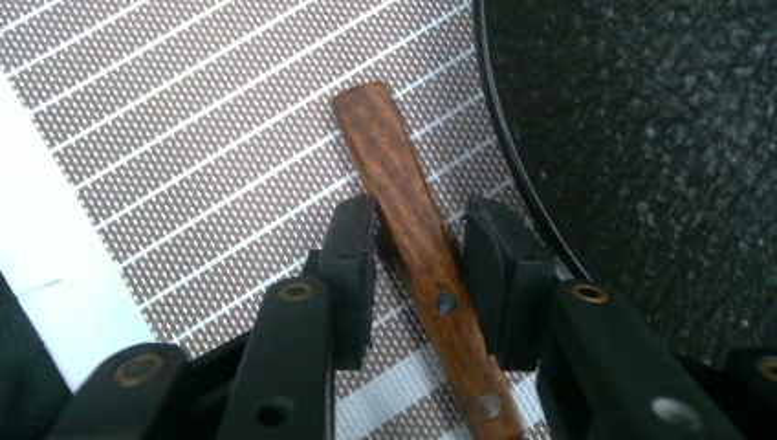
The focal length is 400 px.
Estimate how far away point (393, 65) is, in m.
0.12
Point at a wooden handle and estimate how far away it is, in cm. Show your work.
Location: (367, 114)
Opposite edges: (404, 275), (457, 253)
Apparent span = √((457 - 404)² + (275 - 253)²) = 57 px
Physical span ≈ 1.3 cm
Distance = focal length × physical span / apparent span = 400 × 1.3 / 57 = 9.1 cm
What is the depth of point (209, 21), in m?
0.12
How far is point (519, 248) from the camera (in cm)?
7.6
